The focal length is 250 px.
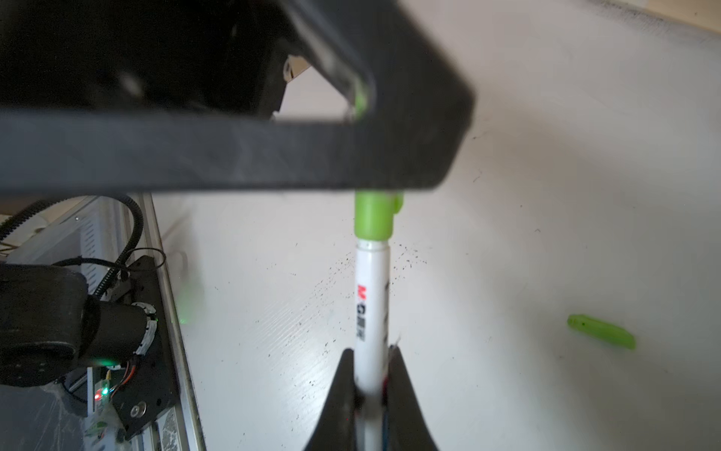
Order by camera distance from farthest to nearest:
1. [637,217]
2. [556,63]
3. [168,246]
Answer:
1. [168,246]
2. [556,63]
3. [637,217]

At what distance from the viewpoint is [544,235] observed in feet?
0.83

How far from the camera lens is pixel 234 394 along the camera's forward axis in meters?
0.26

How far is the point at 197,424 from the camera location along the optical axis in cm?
26.5

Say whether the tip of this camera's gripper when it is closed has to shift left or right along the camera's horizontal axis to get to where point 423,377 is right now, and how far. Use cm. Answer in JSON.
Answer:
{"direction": "right", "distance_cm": 5.3}

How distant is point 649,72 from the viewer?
300 millimetres

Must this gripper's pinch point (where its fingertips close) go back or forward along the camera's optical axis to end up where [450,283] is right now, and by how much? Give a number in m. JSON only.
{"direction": "forward", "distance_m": 0.161}

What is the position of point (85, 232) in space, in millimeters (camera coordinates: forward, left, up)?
(432, 477, -17)

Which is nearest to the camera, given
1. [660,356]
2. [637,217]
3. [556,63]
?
[660,356]

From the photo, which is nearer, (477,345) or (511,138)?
(477,345)

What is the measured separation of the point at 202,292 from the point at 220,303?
3.4 centimetres

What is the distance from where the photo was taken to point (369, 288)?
0.08 meters

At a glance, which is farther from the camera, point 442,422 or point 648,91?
point 648,91

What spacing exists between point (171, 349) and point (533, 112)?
20.33 inches

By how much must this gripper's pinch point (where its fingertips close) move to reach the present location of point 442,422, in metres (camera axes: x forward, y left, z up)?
(0.118, -0.065, -0.108)

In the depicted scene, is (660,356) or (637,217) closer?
(660,356)

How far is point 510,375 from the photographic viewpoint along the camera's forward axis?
0.707 ft

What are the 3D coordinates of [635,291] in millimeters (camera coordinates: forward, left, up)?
(218, -235, -57)

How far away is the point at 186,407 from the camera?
0.892 feet

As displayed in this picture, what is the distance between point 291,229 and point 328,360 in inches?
6.04

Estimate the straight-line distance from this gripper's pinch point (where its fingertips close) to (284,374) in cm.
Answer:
20.7

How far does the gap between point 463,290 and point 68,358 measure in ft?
1.23

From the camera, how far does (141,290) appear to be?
339mm

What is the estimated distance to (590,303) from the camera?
222 mm

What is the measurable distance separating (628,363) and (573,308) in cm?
4.8

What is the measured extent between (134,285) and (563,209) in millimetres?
530

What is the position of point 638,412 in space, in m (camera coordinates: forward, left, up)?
(0.189, -0.205, -0.134)
